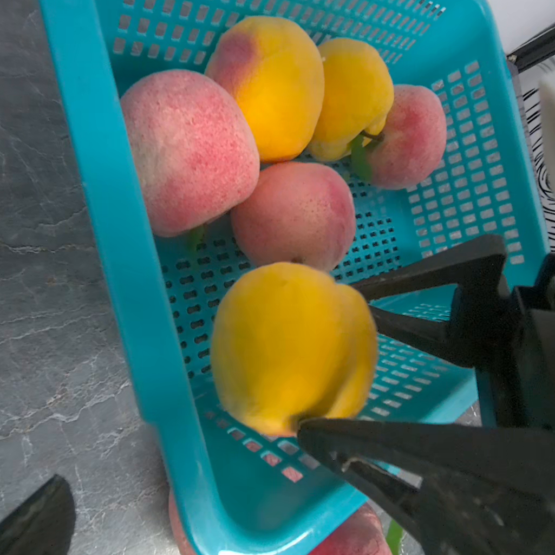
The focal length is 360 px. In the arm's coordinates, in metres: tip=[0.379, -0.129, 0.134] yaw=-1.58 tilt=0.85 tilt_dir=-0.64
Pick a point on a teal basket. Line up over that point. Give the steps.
Teal basket: at (136, 17)
Where the gripper would land: (206, 471)
Offset right in the image ≈ -0.011 m
Offset up in the image ≈ 0.202 m
Image right, in the arm's axes = (cos(yaw), sin(yaw)) = (cos(-1.58), sin(-1.58)) = (-0.009, -1.000)
Image up, in the arm's axes = (-sin(yaw), cos(yaw)) = (1.000, -0.009)
Move = offset right × image right + offset up × image up = -0.011 × (-0.009, -1.000) + 0.202 × (1.000, -0.009) = (0.202, 0.009) m
Target = tip + move = (0.379, -0.129) + (0.202, 0.009) = (0.581, -0.120) m
Length of the move = √(0.202² + 0.009²) = 0.202 m
Already lined up (within 0.02 m)? 0.202 ≥ 0.02, so no
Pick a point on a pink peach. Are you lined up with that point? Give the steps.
Pink peach: at (190, 138)
Where the gripper would land: (206, 471)
Offset right in the image ≈ 0.004 m
Offset up in the image ≈ 0.118 m
Image right, in the arm's axes = (cos(yaw), sin(yaw)) = (cos(-1.58), sin(-1.58)) = (-0.009, -1.000)
Image up, in the arm's axes = (-sin(yaw), cos(yaw)) = (1.000, -0.009)
Move = offset right × image right + offset up × image up = 0.004 × (-0.009, -1.000) + 0.118 × (1.000, -0.009) = (0.118, -0.005) m
Target = tip + move = (0.379, -0.129) + (0.118, -0.005) = (0.497, -0.134) m
Length of the move = √(0.118² + (-0.005)²) = 0.118 m
Lined up (within 0.02 m)? 0.118 ≥ 0.02, so no
